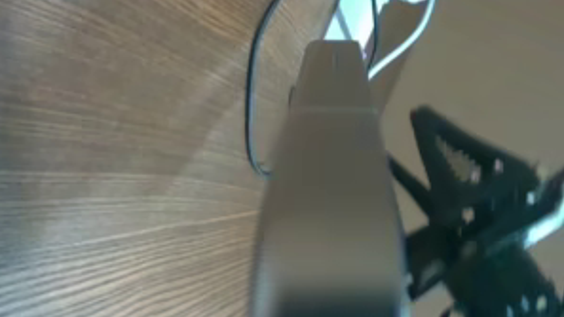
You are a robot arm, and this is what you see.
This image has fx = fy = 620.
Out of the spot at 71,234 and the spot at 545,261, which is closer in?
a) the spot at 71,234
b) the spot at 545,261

a

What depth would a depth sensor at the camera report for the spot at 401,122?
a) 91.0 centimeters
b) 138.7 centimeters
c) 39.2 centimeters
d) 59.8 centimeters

a

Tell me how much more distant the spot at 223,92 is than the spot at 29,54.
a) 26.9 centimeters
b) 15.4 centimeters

b

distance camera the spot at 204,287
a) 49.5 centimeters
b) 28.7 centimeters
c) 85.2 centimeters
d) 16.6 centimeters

a

